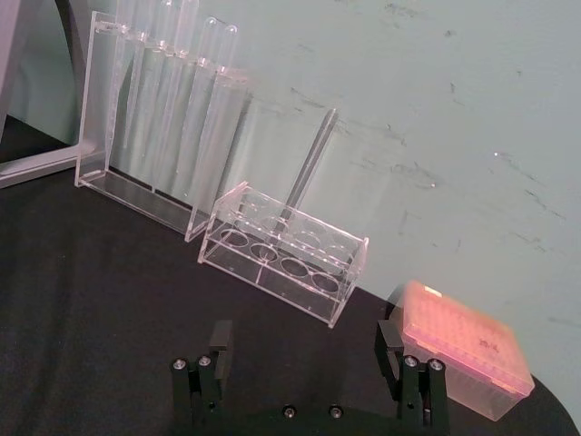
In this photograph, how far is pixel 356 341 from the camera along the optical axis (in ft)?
1.176

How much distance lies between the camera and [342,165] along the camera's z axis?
0.390 metres

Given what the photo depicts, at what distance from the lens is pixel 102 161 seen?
429 millimetres

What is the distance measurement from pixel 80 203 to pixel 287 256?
0.766 feet

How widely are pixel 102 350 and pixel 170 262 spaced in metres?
0.114

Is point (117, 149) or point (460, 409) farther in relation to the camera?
point (117, 149)

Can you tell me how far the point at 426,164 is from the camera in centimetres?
36.4

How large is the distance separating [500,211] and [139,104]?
42.0 centimetres

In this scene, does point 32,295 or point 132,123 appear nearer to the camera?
point 32,295

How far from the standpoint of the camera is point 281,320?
34.4cm

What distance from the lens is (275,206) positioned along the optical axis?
16.47 inches

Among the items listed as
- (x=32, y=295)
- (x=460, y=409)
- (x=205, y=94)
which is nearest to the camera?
(x=32, y=295)

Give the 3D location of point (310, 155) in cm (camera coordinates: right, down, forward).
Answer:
(2.4, -6.9, 39.6)

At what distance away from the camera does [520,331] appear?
40.1cm

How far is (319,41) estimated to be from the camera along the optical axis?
0.350 m

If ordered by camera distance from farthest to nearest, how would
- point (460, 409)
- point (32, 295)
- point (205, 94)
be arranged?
point (205, 94)
point (460, 409)
point (32, 295)

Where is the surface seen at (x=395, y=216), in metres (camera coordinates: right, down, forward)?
(0.118, -0.002, 0.393)

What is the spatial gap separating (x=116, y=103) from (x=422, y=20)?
321mm

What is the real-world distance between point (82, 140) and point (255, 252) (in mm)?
225

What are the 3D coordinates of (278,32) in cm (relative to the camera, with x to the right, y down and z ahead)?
(-1.0, -18.8, 35.9)

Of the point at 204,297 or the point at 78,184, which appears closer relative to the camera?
the point at 204,297

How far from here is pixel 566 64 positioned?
30.1 cm

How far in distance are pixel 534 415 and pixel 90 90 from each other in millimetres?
563
